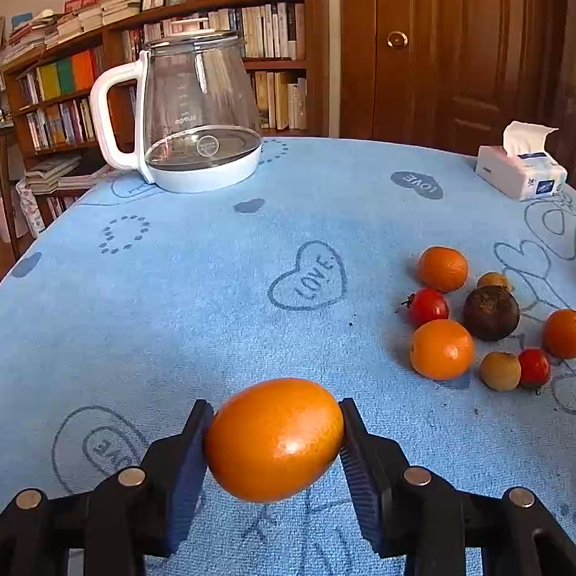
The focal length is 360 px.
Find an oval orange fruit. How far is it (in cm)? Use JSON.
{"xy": [275, 439], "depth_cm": 9.2}
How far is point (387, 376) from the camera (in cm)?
20.9
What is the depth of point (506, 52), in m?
0.796
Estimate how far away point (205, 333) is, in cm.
23.7
